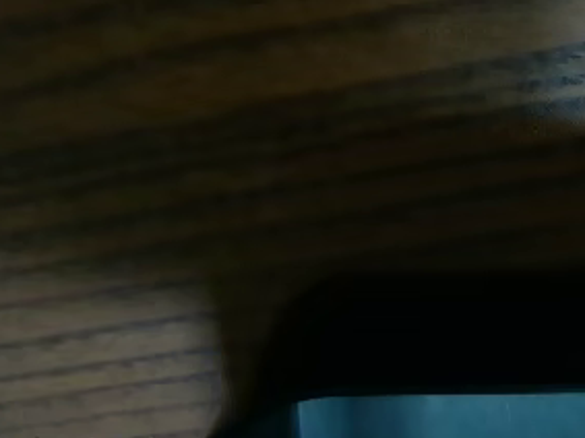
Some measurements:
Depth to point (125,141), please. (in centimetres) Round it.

12 cm

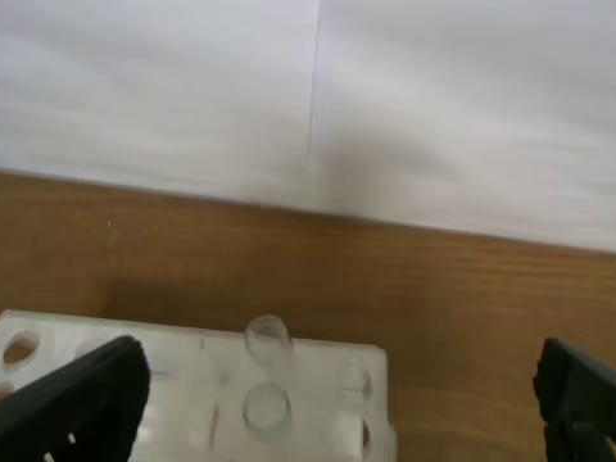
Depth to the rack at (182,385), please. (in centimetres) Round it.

19 cm

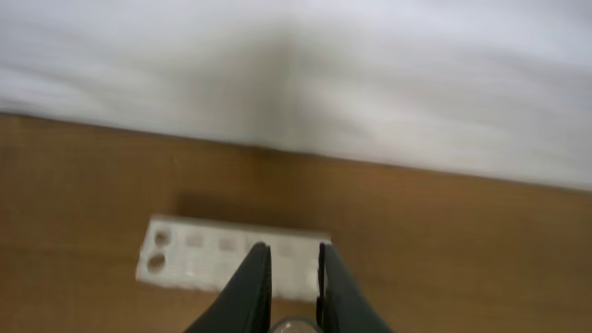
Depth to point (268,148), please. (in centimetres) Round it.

44 cm

